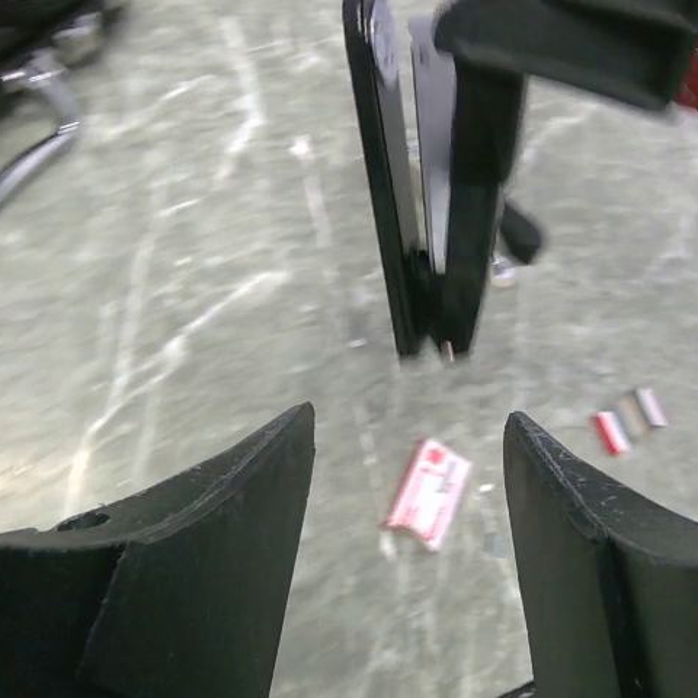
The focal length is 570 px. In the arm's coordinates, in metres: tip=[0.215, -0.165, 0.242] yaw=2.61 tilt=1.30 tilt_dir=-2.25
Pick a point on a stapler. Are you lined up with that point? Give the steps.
Stapler: pixel (426, 189)
Spot straight below the gripper: (242, 509)
Error right in the picture ≈ 0.019 m
Error up in the picture ≈ 0.100 m
Picture right, in the arm's axes = (cos(yaw), sin(yaw)) = (cos(2.61), sin(2.61)) = (-0.862, 0.507)
Picture up, in the arm's axes = (-sin(yaw), cos(yaw)) = (-0.507, -0.862)
Move = error right × picture right + error up × picture up = 0.019 × (-0.862, 0.507) + 0.100 × (-0.507, -0.862) = (-0.067, -0.077) m
Goal = tip + move = (0.215, -0.165) + (-0.067, -0.077) = (0.148, -0.242) m
Length of the move = √((-0.067)² + (-0.077)²) = 0.102 m
Lined up (within 0.02 m)? 0.102 ≥ 0.02, so no
